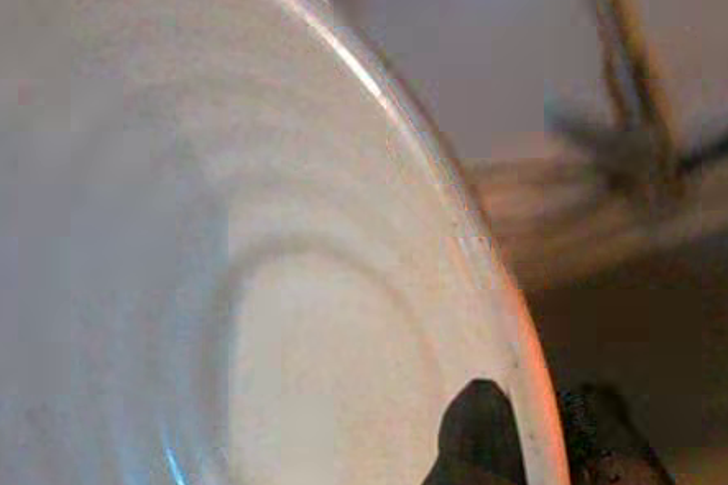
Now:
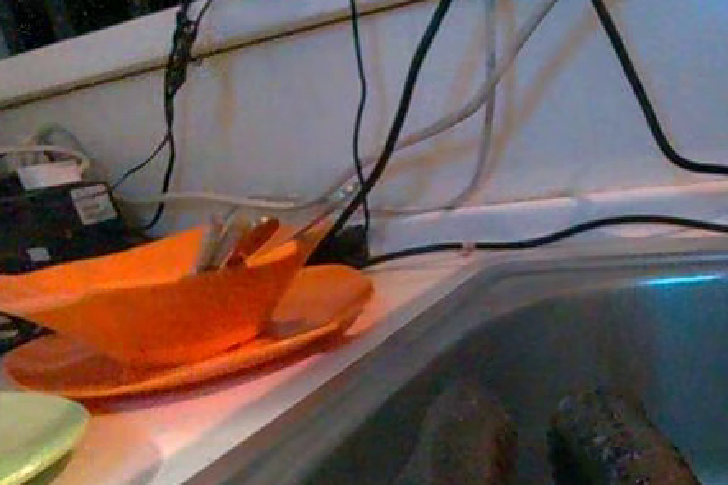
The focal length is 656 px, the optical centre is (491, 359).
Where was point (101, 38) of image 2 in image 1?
out of view
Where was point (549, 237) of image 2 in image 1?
hidden
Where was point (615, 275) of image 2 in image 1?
hidden
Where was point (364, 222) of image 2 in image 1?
hidden
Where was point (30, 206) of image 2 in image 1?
out of view
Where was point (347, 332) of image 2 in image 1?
hidden
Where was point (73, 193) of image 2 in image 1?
out of view
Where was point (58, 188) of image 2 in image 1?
out of view
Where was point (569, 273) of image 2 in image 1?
hidden
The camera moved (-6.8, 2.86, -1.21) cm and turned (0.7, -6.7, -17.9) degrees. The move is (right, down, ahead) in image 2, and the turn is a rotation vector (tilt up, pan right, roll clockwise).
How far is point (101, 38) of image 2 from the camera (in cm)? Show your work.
Same point in image 1: out of view, so can't triangulate
Estimated depth ≈ 59.7 cm
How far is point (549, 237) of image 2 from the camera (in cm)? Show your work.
Same point in image 1: hidden, so can't triangulate
Estimated depth ≈ 51.4 cm
